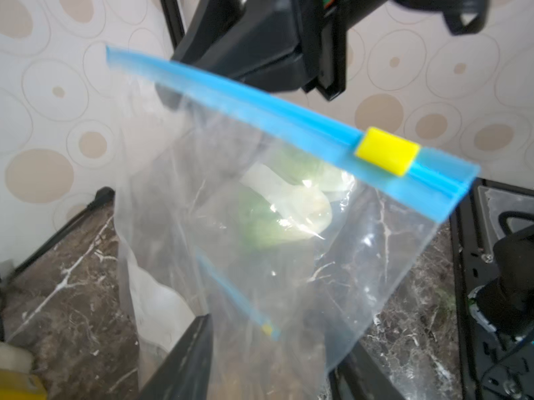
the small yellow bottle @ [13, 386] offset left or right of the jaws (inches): 11.6 to the left
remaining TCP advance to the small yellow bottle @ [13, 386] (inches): 3.0
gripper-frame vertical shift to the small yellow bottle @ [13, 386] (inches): 8.2 down
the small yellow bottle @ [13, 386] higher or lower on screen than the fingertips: lower
